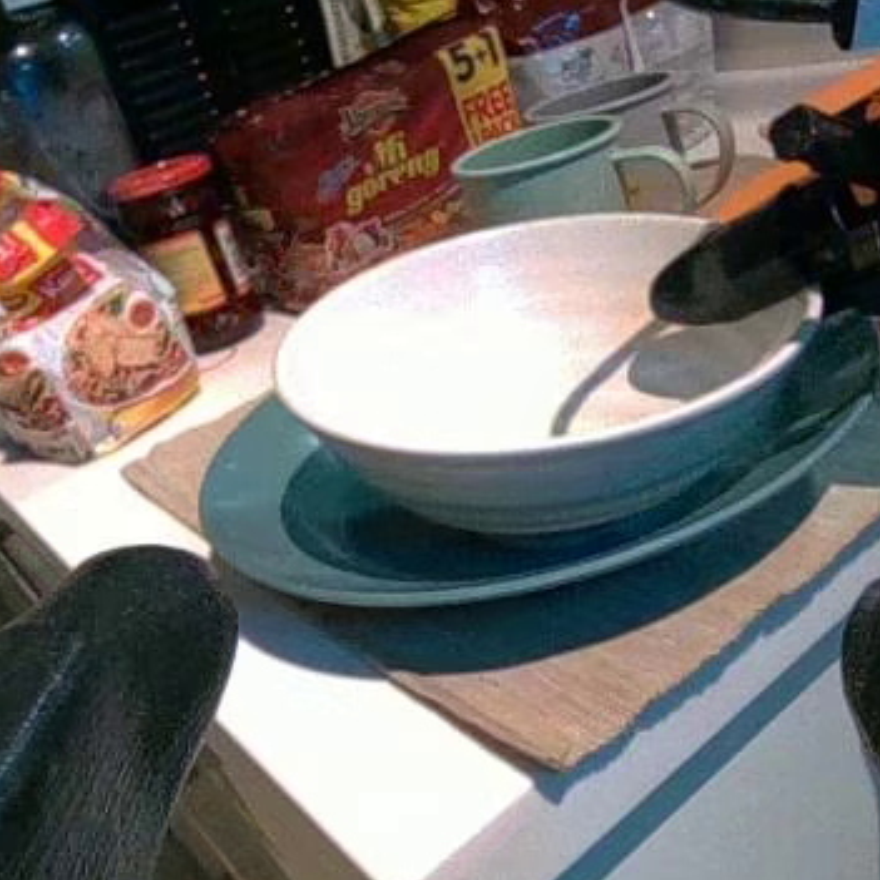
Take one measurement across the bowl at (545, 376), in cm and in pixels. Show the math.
Real size ≈ 14.0 cm
Opposite edges: (299, 418), (801, 334)
Size in the image = √((801 - 299)² + (418 - 334)²) = 509 px
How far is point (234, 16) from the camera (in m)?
0.705
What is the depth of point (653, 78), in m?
0.549
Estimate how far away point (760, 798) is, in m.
0.345
